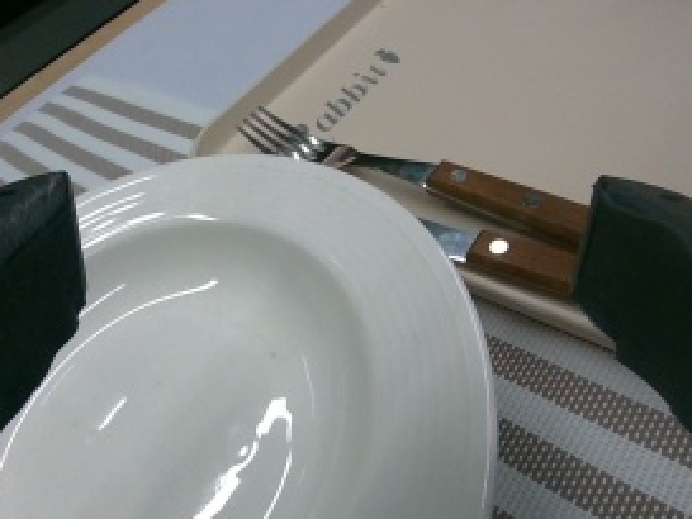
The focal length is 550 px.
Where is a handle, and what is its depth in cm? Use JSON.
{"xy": [525, 262], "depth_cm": 17.4}
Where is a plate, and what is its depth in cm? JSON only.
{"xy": [264, 391], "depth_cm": 17.7}
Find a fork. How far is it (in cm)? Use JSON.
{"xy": [525, 208], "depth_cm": 18.4}
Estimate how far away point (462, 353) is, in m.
0.136
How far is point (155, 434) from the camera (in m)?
0.179
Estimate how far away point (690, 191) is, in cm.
18.5
